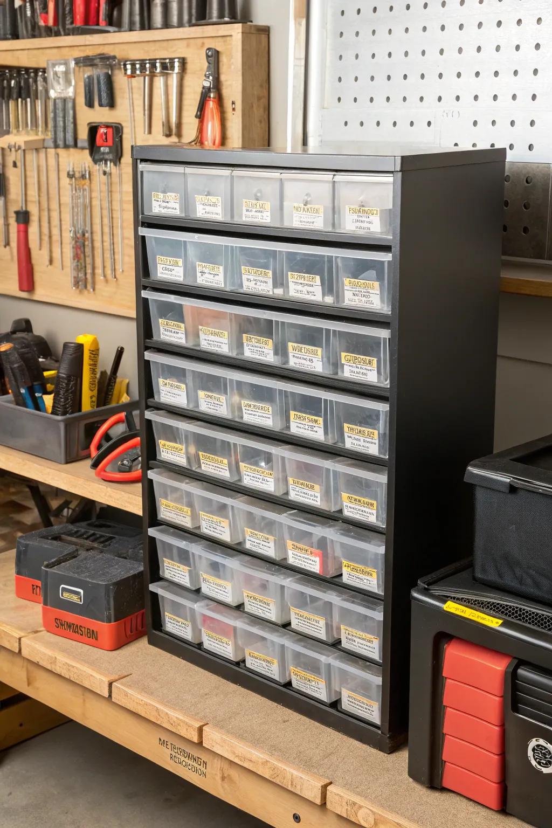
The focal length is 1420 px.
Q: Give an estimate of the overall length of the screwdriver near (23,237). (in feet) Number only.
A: 0.7
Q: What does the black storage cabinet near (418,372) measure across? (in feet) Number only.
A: 1.1
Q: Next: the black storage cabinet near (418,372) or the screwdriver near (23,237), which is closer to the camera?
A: black storage cabinet
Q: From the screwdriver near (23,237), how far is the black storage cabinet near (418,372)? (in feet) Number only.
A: 3.0
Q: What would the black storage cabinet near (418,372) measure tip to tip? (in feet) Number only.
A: 1.9
